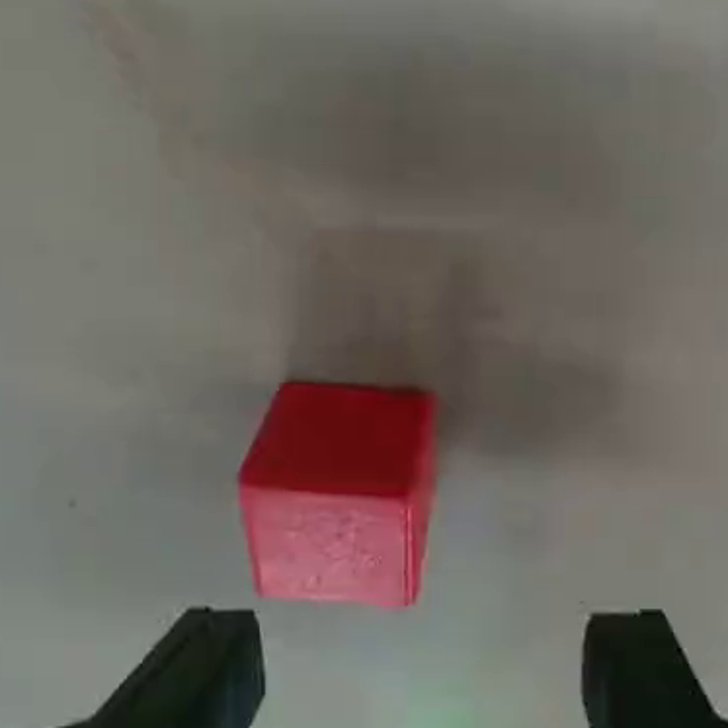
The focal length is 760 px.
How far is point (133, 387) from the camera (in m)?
0.245
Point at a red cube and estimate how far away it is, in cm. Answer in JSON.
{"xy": [338, 471], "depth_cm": 20.6}
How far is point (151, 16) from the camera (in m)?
0.181
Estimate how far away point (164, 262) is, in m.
0.219
